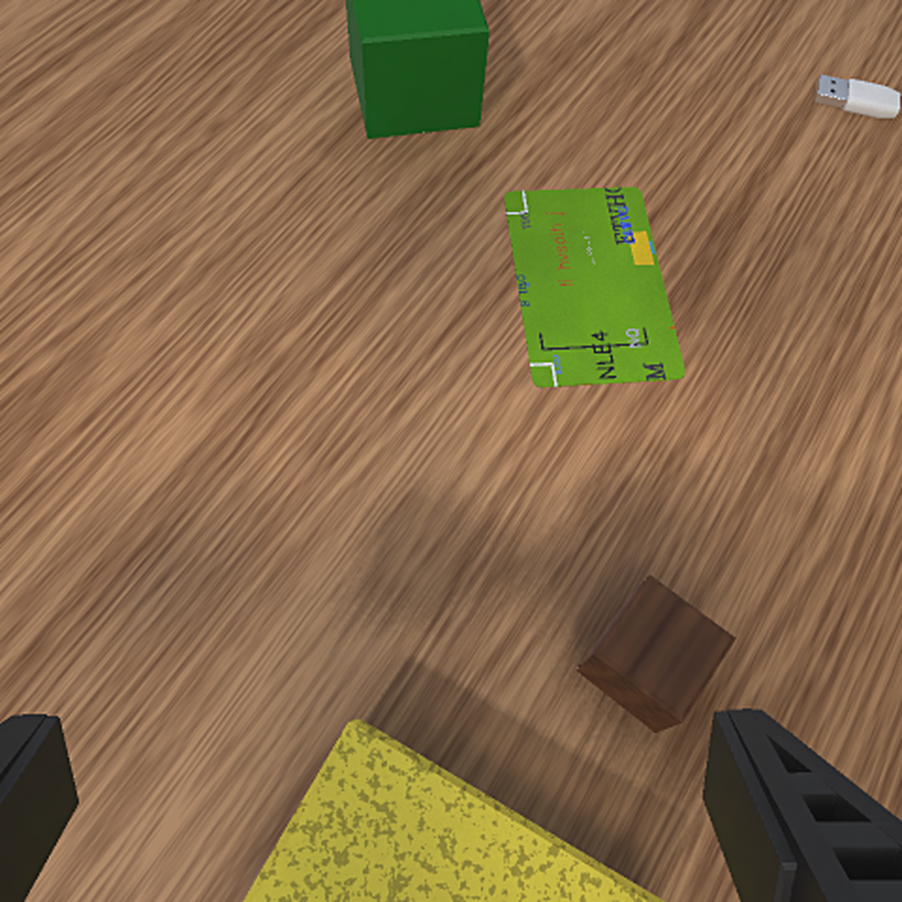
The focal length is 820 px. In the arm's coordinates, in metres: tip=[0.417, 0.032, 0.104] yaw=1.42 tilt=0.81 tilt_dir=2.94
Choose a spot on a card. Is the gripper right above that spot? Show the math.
Card: pixel (590, 288)
Where the gripper would land if lowered straight down: (396, 784)
Error right in the picture ≈ 0.066 m
Error up in the picture ≈ 0.168 m
Picture right, in the arm's axes = (cos(yaw), sin(yaw)) = (cos(1.42), sin(1.42)) = (0.150, 0.989)
Picture up, in the arm's axes = (-sin(yaw), cos(yaw)) = (-0.989, 0.150)
Move = error right × picture right + error up × picture up = 0.066 × (0.150, 0.989) + 0.168 × (-0.989, 0.150) = (-0.156, 0.090) m
Target = tip + move = (0.417, 0.032) + (-0.156, 0.090) = (0.261, 0.122) m
Length of the move = √((-0.156)² + 0.090²) = 0.180 m
Lined up (within 0.02 m)? 0.180 ≥ 0.02, so no
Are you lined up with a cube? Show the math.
Cube: pixel (418, 64)
Where the gripper would land if lowered straight down: (396, 784)
Error right in the picture ≈ 0.002 m
Error up in the picture ≈ 0.240 m
Picture right, in the arm's axes = (cos(yaw), sin(yaw)) = (cos(1.42), sin(1.42)) = (0.150, 0.989)
Picture up, in the arm's axes = (-sin(yaw), cos(yaw)) = (-0.989, 0.150)
Move = error right × picture right + error up × picture up = 0.002 × (0.150, 0.989) + 0.240 × (-0.989, 0.150) = (-0.237, 0.038) m
Target = tip + move = (0.417, 0.032) + (-0.237, 0.038) = (0.180, 0.070) m
Length of the move = √((-0.237)² + 0.038²) = 0.240 m
Lined up (within 0.02 m)? 0.240 ≥ 0.02, so no
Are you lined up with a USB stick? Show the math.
USB stick: pixel (857, 96)
Where the gripper would land if lowered straight down: (396, 784)
Error right in the picture ≈ 0.183 m
Error up in the picture ≈ 0.263 m
Picture right, in the arm's axes = (cos(yaw), sin(yaw)) = (cos(1.42), sin(1.42)) = (0.150, 0.989)
Picture up, in the arm's axes = (-sin(yaw), cos(yaw)) = (-0.989, 0.150)
Move = error right × picture right + error up × picture up = 0.183 × (0.150, 0.989) + 0.263 × (-0.989, 0.150) = (-0.233, 0.220) m
Target = tip + move = (0.417, 0.032) + (-0.233, 0.220) = (0.184, 0.252) m
Length of the move = √((-0.233)² + 0.220²) = 0.320 m
Lined up (within 0.02 m)? 0.320 ≥ 0.02, so no
